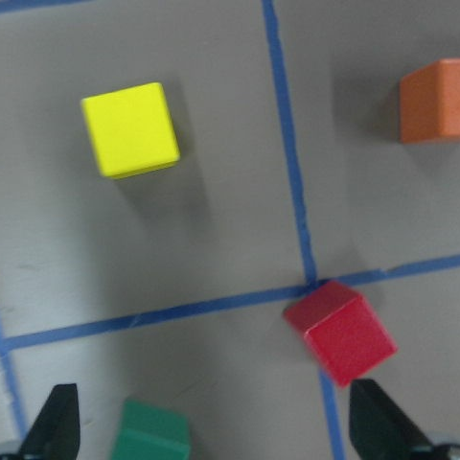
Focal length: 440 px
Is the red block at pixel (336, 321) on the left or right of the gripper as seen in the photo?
I'm going with right.
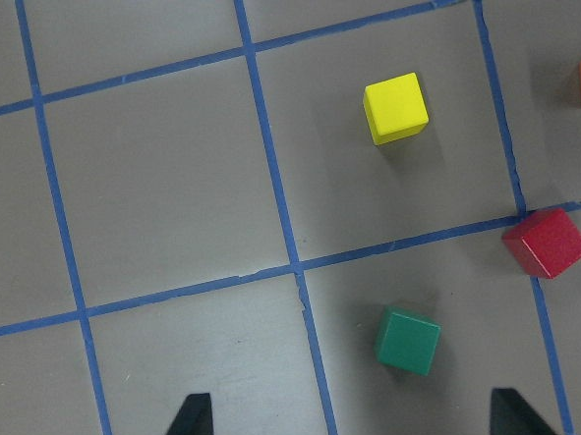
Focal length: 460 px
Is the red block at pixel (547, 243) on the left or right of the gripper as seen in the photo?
I'm going with right.
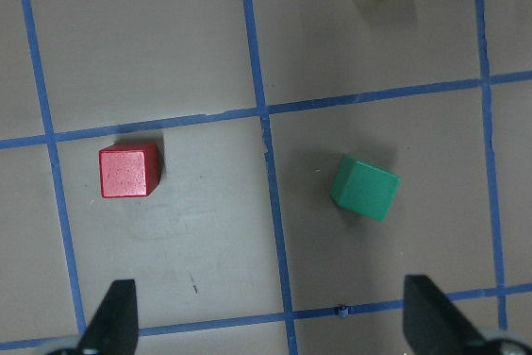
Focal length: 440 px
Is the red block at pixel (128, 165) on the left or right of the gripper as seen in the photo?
I'm going with left.
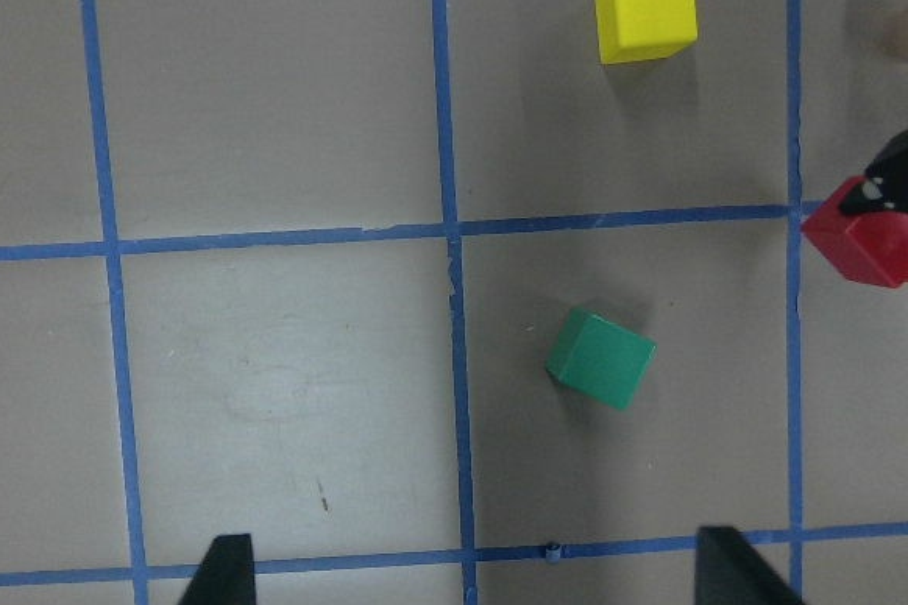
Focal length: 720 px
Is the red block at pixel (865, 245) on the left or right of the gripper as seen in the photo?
I'm going with right.
